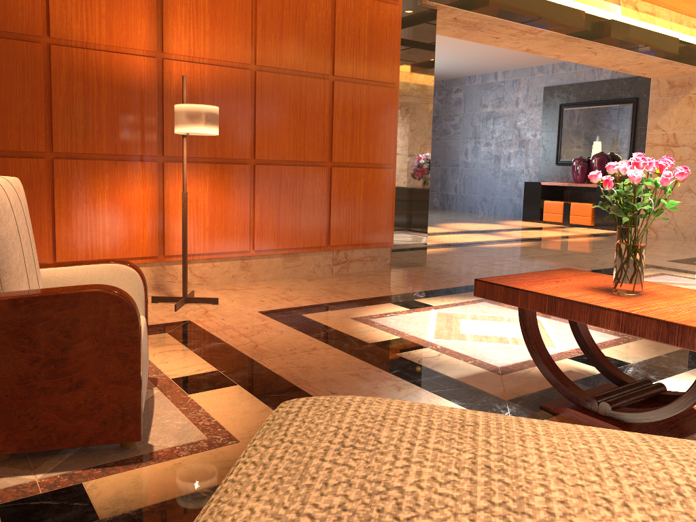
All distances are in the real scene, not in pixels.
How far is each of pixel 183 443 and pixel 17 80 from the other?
3.14 m

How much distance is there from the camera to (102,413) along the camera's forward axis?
82.5 inches

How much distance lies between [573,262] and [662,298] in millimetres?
4905

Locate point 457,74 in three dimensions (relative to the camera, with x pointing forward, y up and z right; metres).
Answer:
(15.15, 4.09, 2.76)

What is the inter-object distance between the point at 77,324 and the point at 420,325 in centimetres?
245

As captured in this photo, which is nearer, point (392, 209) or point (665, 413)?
point (665, 413)

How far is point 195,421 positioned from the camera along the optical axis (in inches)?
95.7

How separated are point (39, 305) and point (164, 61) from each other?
3171 millimetres

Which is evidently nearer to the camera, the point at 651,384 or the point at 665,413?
the point at 665,413

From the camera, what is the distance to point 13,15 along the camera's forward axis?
410 cm

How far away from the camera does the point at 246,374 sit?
2.99 m

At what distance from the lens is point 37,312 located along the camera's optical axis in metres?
2.00

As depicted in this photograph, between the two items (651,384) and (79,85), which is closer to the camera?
(651,384)

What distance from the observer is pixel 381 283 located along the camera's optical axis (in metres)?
5.52

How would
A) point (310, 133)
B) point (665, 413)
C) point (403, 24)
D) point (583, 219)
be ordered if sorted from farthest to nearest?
point (583, 219), point (403, 24), point (310, 133), point (665, 413)

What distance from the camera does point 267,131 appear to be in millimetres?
5279

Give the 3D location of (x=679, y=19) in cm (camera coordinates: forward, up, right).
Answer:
(901, 325, 495)

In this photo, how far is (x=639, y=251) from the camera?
2479mm

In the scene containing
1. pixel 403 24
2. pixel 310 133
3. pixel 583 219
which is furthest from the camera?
pixel 583 219

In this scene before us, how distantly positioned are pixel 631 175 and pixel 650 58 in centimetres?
757

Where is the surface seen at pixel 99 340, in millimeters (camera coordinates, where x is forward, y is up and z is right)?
(2065, -354, -852)

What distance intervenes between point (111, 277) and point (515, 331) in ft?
8.38

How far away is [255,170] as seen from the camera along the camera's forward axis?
525cm
